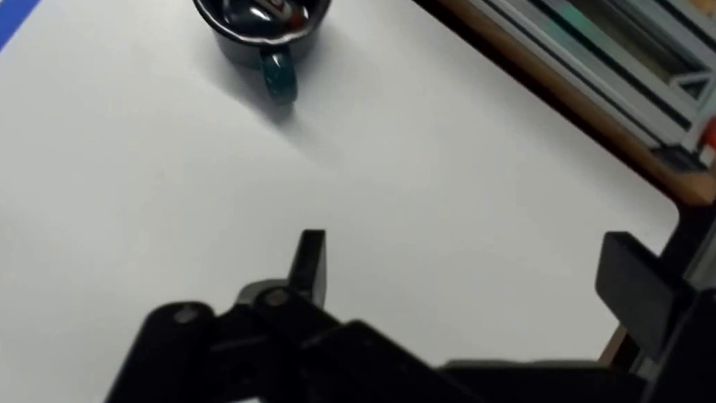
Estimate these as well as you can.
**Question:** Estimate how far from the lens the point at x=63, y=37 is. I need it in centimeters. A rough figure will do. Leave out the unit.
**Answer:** 43

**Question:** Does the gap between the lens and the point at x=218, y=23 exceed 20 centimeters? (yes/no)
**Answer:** Yes.

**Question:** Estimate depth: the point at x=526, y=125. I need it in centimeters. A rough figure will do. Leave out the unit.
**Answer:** 49

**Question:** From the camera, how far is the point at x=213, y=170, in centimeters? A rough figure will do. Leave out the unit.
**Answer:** 45

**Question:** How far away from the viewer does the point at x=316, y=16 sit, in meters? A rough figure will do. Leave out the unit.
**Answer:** 0.37

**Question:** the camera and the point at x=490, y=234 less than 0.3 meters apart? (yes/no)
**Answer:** No.

